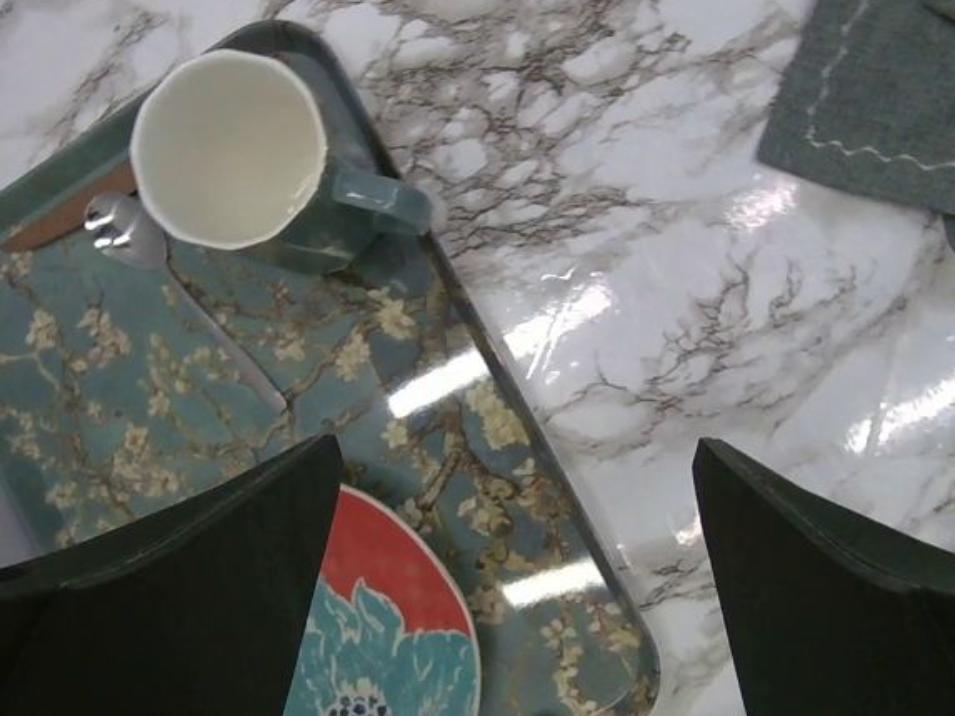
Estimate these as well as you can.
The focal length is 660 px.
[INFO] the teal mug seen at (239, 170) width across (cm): 6.9
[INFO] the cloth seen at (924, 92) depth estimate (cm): 31.8
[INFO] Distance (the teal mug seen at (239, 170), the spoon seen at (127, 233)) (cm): 12.0
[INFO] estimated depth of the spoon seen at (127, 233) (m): 0.370
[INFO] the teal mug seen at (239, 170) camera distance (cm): 30.0
